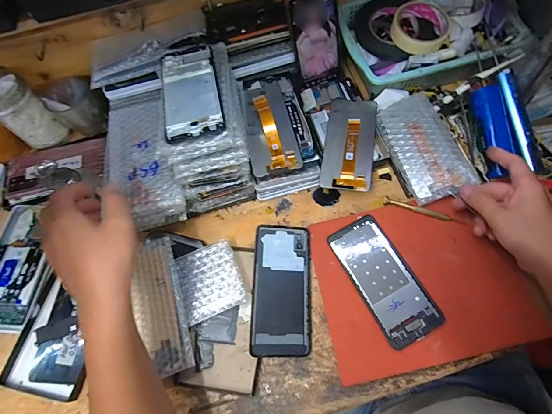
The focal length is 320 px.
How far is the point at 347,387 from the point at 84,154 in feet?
1.712

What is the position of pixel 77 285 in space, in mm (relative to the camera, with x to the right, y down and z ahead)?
(-185, 72, 313)

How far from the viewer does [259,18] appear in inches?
17.55

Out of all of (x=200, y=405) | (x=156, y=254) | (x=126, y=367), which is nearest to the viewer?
(x=126, y=367)

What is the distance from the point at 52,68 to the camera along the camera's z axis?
0.519 metres

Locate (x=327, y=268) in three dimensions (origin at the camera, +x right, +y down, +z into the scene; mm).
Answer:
(70, 83, 432)

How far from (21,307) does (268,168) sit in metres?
0.382

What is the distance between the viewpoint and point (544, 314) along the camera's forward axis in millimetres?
377

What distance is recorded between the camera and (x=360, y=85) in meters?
0.535

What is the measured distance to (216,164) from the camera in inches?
15.88

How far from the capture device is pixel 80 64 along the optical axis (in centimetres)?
52.9

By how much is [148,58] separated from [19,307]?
38.2cm

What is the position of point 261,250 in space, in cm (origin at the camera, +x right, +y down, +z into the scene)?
(-1.9, 5.8, 43.9)

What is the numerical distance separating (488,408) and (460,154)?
0.316 meters

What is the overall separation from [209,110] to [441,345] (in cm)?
39.5

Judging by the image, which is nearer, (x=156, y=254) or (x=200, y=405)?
(x=200, y=405)

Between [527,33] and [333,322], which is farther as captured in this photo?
[527,33]

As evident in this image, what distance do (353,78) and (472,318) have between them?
16.03 inches

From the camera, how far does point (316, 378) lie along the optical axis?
389mm

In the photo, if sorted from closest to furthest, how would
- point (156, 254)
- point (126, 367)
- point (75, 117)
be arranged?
point (126, 367)
point (156, 254)
point (75, 117)

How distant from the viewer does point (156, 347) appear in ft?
1.313

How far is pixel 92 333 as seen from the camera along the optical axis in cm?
30.6

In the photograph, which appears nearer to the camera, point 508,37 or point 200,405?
point 200,405
